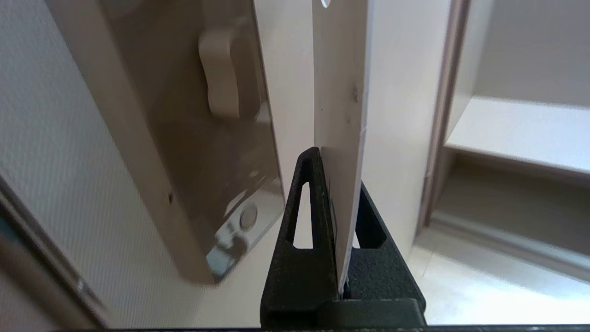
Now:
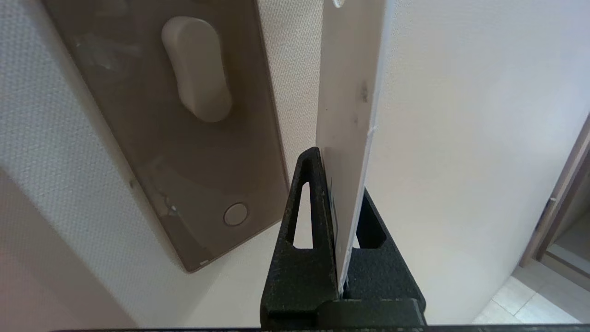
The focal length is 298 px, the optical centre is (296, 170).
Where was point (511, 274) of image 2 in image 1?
[413, 243]
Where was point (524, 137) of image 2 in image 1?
[404, 126]
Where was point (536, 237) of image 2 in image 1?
[423, 208]
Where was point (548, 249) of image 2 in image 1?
[432, 215]
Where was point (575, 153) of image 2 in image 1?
[433, 135]
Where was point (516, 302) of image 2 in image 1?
[422, 265]
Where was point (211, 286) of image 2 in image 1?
[195, 311]
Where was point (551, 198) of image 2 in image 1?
[426, 173]
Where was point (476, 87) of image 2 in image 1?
[370, 88]
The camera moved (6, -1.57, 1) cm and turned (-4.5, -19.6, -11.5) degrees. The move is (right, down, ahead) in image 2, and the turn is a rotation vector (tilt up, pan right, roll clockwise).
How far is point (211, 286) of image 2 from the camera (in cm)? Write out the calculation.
In image 1: (195, 311)
Lens distortion: small
Without the rotation = (195, 311) rotated by (4.5, 19.6, 11.5) degrees = (280, 264)
Shift in x = 280 - 211 = 69 px
Pixels from centre = 280 - 296 = -16 px
Depth = (focal length × move right - pixels from centre × move ahead) / shift = (298 × 6 - (-16) × 1) / 69 = (1788 - (-16)) / 69 = 1804 / 69 = 26.1 cm
